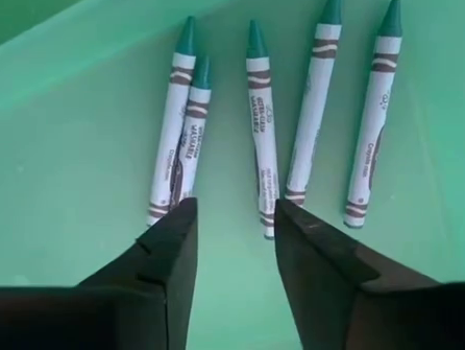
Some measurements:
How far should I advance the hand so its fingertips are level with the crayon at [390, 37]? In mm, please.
32 mm
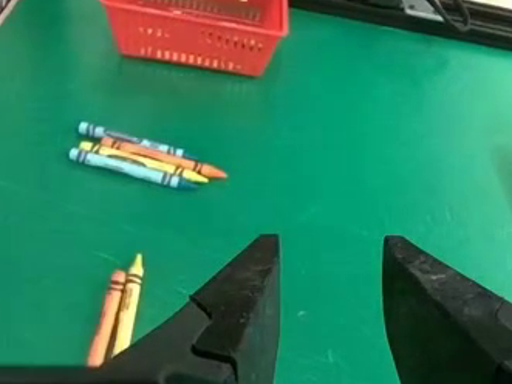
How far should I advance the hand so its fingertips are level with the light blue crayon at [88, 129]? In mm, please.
258 mm
